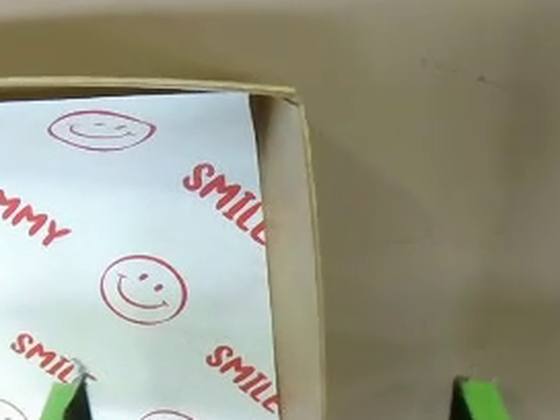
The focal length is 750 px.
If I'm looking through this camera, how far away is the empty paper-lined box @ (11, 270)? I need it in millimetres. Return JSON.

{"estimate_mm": 150}

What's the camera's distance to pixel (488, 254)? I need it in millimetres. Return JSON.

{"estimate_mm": 146}

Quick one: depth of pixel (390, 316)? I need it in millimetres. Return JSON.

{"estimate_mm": 154}

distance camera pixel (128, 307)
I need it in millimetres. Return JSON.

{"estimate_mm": 157}

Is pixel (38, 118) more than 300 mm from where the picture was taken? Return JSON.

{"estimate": false}

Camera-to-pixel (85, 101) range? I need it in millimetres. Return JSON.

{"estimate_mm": 116}

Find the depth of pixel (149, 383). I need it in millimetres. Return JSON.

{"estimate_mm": 168}

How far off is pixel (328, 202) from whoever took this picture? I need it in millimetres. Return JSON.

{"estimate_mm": 142}

